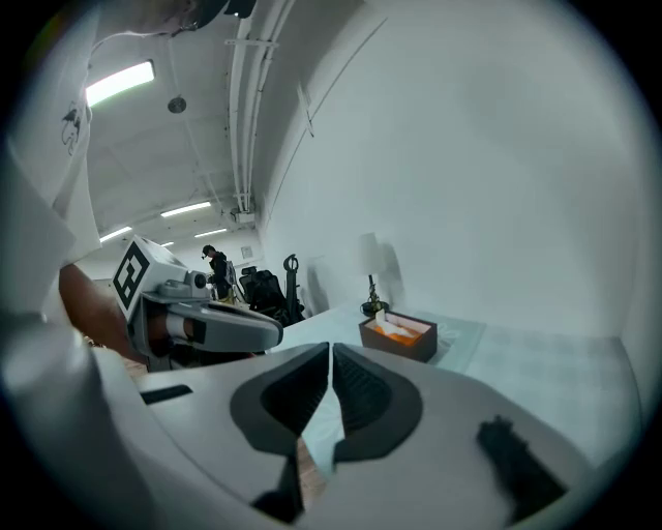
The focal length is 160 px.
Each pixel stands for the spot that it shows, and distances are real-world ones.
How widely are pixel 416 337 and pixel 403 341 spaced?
0.04 m

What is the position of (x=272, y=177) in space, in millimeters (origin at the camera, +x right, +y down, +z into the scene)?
(-918, -1350, 2176)

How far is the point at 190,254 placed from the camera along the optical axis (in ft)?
13.06

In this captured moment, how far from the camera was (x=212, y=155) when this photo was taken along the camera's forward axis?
213.3 centimetres

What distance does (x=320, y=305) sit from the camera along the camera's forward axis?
5.548 feet

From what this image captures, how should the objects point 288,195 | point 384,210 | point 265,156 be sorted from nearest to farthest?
1. point 384,210
2. point 288,195
3. point 265,156

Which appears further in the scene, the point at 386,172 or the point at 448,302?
the point at 386,172

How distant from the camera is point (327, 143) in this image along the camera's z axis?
2.989 feet

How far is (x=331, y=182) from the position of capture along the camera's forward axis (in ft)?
3.24

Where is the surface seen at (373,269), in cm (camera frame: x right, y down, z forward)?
(17.8, 2.4, 64.1)

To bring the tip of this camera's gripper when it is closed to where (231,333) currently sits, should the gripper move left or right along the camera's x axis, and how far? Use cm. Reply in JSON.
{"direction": "left", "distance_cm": 7.4}

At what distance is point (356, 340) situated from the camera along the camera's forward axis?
550 millimetres

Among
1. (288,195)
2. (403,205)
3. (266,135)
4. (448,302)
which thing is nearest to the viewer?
(448,302)

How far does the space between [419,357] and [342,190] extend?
2.990ft

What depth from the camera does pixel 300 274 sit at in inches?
80.65

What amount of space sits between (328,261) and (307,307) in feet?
3.57

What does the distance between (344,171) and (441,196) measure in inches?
23.15

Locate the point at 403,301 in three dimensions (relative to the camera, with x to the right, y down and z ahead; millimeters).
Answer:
(348, 182, 700)

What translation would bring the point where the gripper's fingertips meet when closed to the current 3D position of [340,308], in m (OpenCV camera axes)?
(0.062, 0.209, 0.780)

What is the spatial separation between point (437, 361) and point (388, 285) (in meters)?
0.46

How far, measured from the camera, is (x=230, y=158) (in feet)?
7.94

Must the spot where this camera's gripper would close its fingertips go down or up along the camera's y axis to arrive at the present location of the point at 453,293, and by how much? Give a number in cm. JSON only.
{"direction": "down", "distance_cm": 5.5}

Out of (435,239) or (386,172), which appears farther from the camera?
(386,172)

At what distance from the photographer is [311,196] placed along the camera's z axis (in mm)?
1273

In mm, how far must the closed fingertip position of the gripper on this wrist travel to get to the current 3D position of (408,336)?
353

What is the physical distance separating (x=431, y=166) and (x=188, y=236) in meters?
6.10

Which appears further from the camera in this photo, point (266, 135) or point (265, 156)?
point (265, 156)
